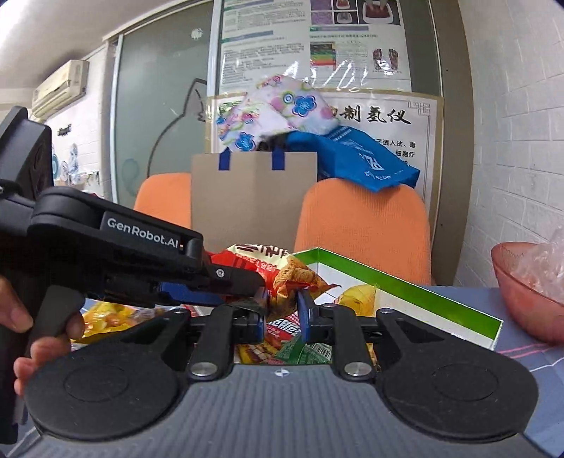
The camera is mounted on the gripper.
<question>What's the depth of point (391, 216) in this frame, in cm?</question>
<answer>61.5 cm</answer>
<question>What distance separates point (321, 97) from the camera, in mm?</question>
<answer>800 mm</answer>
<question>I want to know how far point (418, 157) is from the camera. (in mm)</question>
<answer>840 mm</answer>
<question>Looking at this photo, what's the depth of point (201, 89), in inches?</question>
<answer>39.6 in</answer>
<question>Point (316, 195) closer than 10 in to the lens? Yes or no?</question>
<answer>No</answer>
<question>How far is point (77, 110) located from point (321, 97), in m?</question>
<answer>1.676 m</answer>
